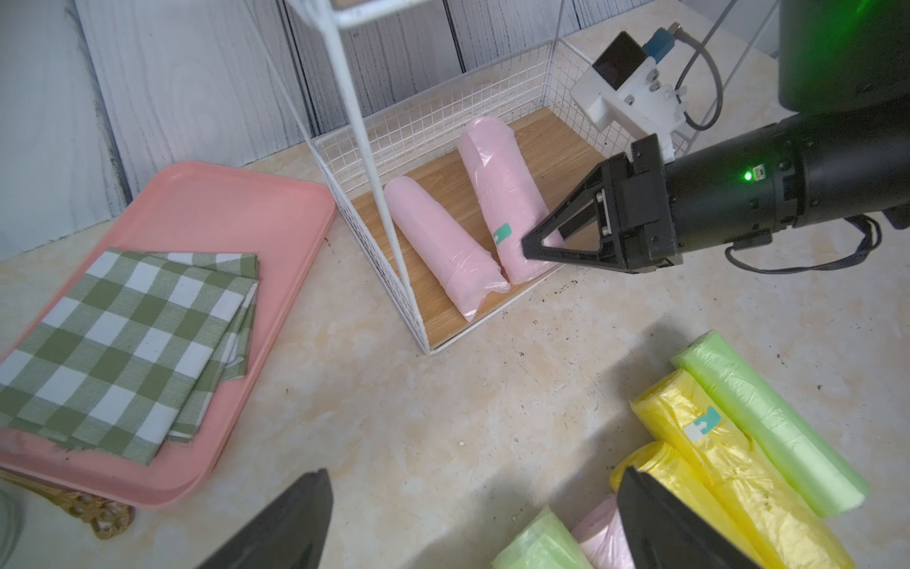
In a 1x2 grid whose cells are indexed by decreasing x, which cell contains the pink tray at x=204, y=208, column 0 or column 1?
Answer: Column 1
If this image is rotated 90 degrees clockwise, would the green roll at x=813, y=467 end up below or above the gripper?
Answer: Below
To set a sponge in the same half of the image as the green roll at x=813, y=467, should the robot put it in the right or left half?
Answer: Right
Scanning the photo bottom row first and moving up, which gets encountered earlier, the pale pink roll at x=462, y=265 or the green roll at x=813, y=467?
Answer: The green roll
